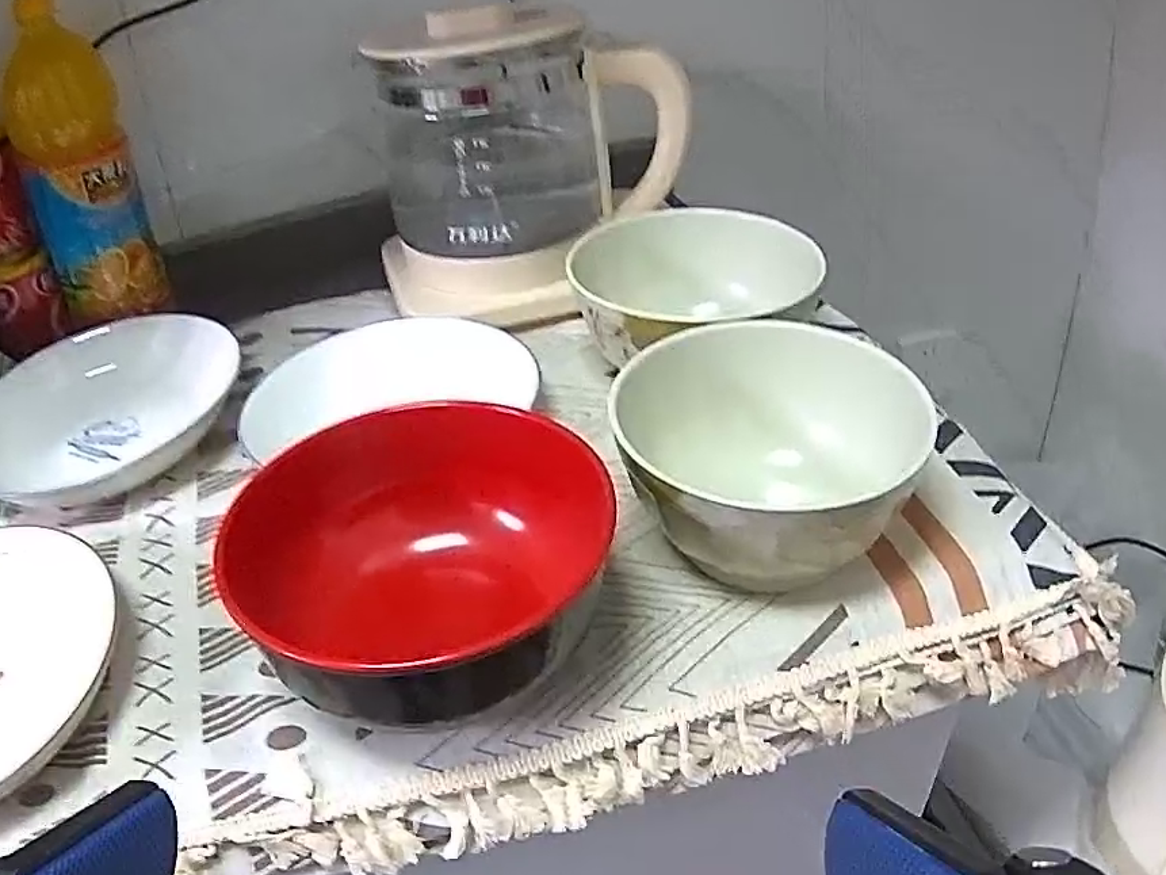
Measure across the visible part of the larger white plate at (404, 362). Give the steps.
Actual span ≈ 16.4 cm
Edge pixels: (244, 408), (527, 350)
Span in the image = √((527 − 244)² + (408 − 350)²) = 289 px
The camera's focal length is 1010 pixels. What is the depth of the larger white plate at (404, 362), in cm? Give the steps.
Depth = focal length × actual span / span in the image = 1010 × 16.4 / 289 = 57.3 cm
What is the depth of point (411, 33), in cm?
57.9
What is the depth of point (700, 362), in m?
0.484
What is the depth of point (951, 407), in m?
1.073
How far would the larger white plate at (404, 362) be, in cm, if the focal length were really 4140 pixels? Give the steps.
Depth = focal length × actual span / span in the image = 4140 × 16.4 / 289 = 234.9 cm
